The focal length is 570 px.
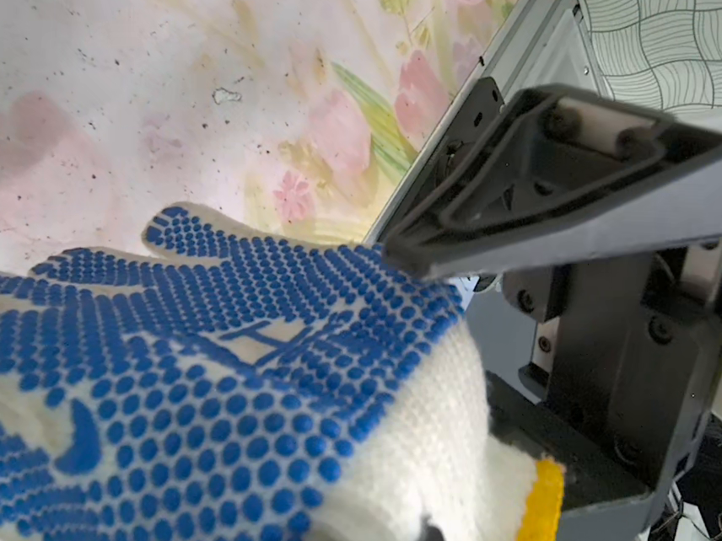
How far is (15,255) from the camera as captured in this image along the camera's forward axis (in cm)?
25.9

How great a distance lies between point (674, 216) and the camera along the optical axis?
12.1 centimetres

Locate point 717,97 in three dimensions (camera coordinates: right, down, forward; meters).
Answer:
(0.409, -0.186, 0.617)

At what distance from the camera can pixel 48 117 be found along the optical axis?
0.263m

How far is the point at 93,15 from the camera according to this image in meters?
0.273

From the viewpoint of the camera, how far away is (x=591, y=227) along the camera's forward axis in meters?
0.115

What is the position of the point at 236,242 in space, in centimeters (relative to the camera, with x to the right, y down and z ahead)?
(-3.3, -0.8, 15.7)

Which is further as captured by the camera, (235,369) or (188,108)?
(188,108)

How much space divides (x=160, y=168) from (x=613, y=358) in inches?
9.28

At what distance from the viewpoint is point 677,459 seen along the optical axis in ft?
0.538

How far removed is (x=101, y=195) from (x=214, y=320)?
18.5cm

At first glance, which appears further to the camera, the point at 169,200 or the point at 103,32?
the point at 169,200

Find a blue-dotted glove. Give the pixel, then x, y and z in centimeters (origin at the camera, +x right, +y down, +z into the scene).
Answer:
(167, 417), at (-3.2, 2.3, 9.9)

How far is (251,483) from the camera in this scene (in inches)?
3.55

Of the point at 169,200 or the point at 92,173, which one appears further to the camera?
the point at 169,200

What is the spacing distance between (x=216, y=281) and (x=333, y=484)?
0.224ft

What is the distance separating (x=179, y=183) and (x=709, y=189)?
0.256 meters

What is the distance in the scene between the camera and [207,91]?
31.6cm
